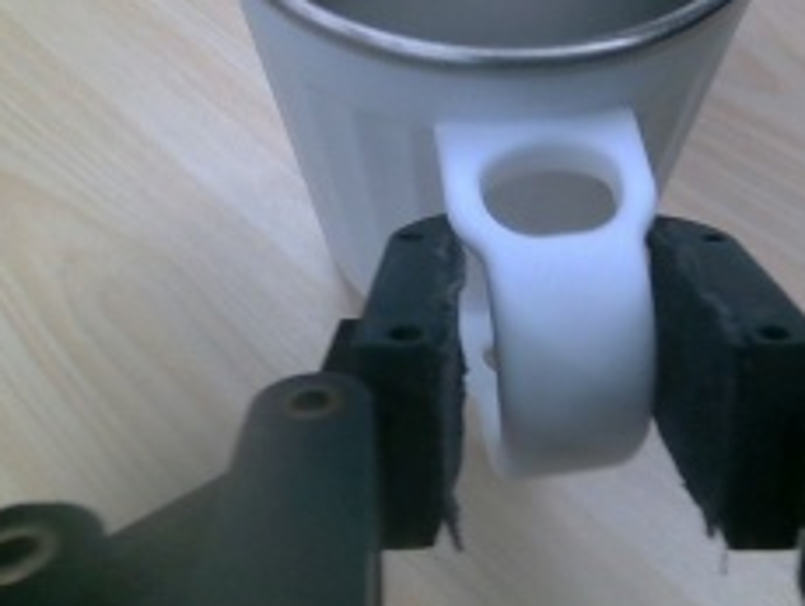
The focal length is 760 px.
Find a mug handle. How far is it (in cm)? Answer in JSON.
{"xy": [533, 313], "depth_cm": 8.8}
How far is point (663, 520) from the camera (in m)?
0.162
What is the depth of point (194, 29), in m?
0.233
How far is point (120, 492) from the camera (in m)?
0.163
